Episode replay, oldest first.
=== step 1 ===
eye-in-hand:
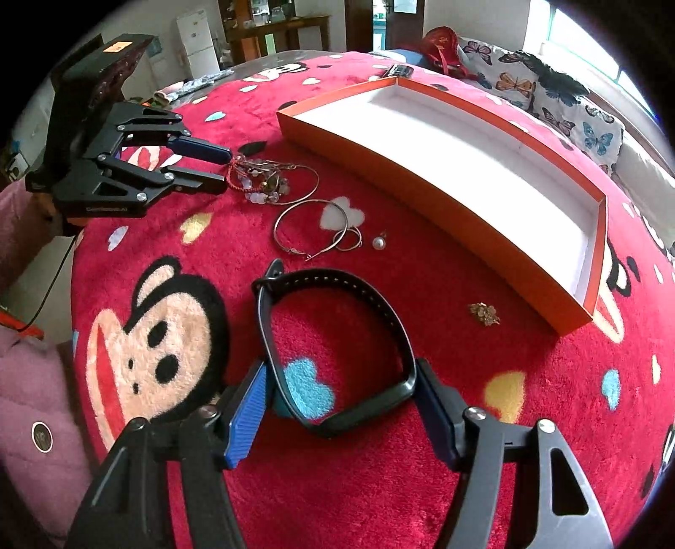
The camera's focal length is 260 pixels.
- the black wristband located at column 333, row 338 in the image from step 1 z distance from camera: 13.1 cm
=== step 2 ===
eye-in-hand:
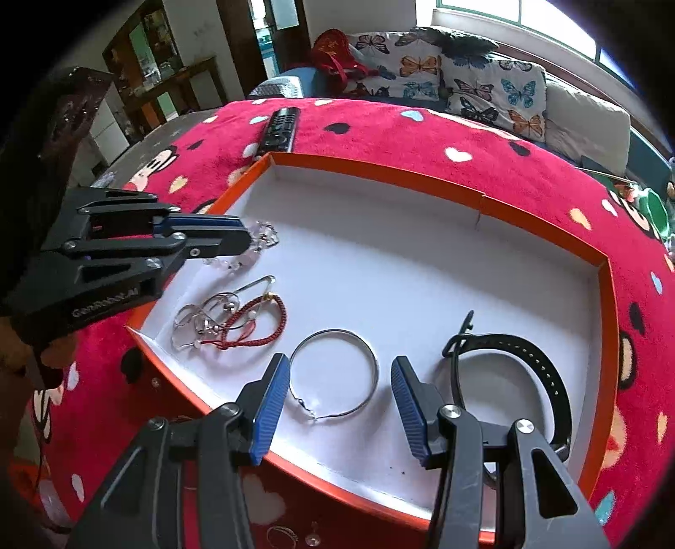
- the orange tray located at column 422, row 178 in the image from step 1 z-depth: 13.8 cm
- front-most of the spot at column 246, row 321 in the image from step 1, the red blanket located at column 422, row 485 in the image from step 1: the red blanket located at column 422, row 485 in the image from step 1
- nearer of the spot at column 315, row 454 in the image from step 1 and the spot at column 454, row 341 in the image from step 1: the spot at column 315, row 454 in the image from step 1
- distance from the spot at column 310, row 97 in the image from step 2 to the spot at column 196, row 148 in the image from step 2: 112.2 cm
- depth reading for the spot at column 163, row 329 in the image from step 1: 13.7 cm
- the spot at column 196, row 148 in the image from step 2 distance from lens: 31.8 cm
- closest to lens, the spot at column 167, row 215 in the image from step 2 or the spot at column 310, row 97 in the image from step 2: the spot at column 167, row 215 in the image from step 2
